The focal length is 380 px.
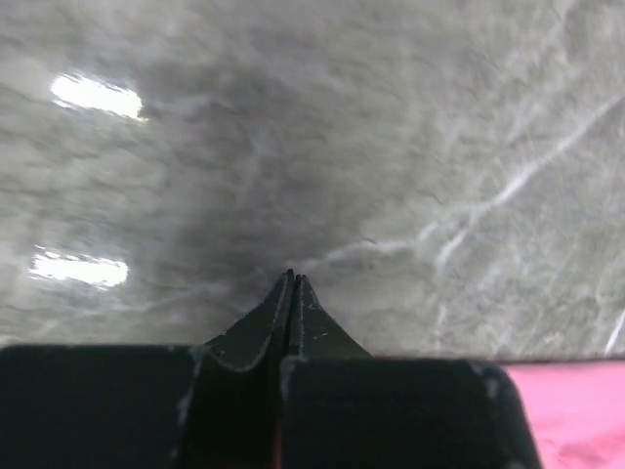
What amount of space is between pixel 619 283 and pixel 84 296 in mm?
267

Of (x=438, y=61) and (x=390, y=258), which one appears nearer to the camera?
(x=438, y=61)

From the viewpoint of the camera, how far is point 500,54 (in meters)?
0.149

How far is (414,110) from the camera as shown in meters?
0.146

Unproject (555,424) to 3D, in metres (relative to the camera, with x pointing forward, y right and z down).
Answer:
(0.229, 0.148, 0.114)

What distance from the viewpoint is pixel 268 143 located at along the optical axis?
13.4 centimetres

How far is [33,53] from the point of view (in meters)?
0.108

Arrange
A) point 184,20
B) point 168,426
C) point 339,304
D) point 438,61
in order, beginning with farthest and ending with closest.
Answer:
point 339,304 → point 438,61 → point 184,20 → point 168,426

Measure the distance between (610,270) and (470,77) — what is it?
0.144m

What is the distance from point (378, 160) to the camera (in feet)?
0.487

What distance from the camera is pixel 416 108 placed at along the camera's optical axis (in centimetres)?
14.6

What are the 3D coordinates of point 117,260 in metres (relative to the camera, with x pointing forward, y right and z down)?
(0.132, -0.067, 0.008)

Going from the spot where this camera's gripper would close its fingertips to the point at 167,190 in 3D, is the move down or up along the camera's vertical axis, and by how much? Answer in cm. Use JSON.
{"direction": "up", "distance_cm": 3.4}

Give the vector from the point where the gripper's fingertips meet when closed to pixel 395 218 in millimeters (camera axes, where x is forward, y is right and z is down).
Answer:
(9, 41, -25)

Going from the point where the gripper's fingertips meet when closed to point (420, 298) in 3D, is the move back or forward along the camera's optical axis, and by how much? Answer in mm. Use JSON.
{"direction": "forward", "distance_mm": 26}

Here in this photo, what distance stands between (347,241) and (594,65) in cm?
13.2

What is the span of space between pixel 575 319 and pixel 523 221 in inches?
3.14

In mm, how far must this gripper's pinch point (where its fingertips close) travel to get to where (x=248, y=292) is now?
19

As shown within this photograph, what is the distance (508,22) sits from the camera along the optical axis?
0.479 ft

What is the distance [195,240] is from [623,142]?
203mm

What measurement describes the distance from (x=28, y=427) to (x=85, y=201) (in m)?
0.109

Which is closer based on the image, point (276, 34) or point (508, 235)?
point (276, 34)

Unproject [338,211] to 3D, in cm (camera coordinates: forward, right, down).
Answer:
(15.0, 1.1, -1.0)

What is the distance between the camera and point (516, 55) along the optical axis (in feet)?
0.496

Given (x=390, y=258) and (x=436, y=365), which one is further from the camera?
(x=390, y=258)

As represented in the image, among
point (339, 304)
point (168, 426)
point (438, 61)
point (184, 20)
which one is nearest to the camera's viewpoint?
point (168, 426)

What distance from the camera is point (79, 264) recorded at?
0.129 meters
